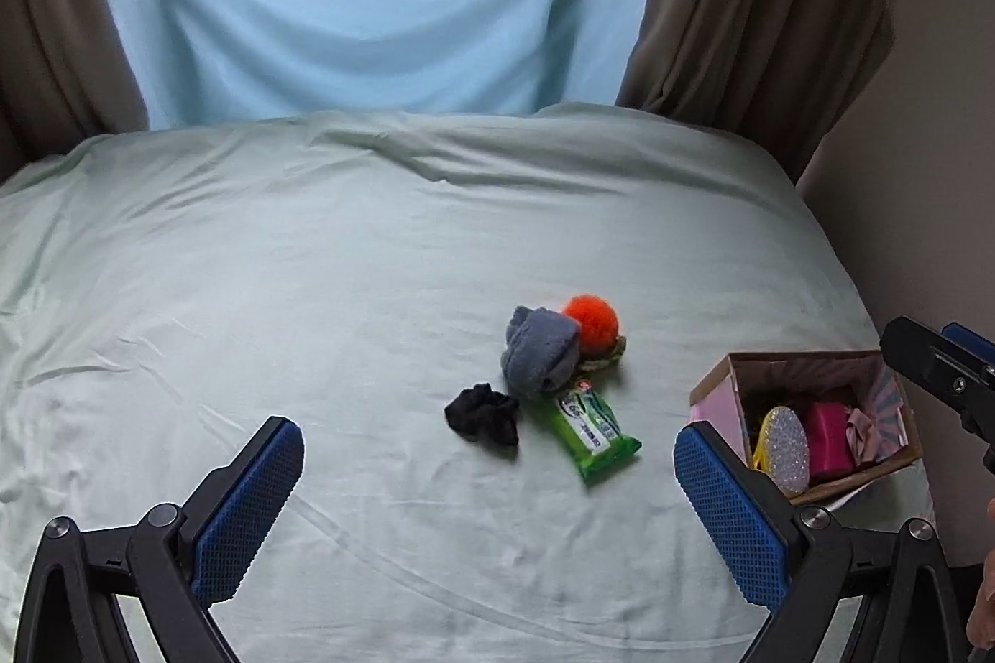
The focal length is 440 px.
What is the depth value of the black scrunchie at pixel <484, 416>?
Approximately 0.435 m.

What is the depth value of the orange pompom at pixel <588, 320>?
Approximately 0.481 m.

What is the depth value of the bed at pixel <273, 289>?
Approximately 0.522 m.

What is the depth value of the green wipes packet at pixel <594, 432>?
Approximately 0.436 m.

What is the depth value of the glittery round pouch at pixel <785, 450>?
Approximately 0.387 m.

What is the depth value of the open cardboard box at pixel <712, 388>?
Approximately 0.438 m.

